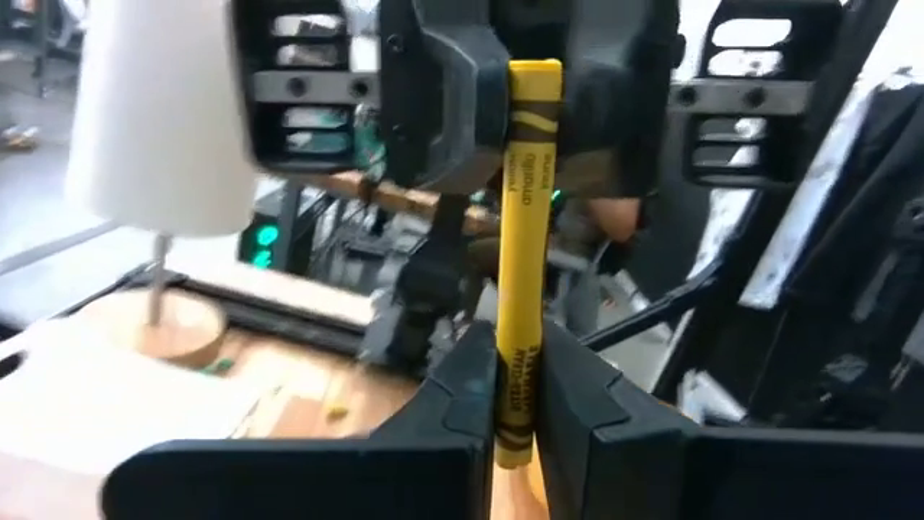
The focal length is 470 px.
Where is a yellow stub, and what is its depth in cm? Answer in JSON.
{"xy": [534, 74], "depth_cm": 7.4}
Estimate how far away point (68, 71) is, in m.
5.042
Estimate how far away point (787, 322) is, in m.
2.178
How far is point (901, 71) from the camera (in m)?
1.845
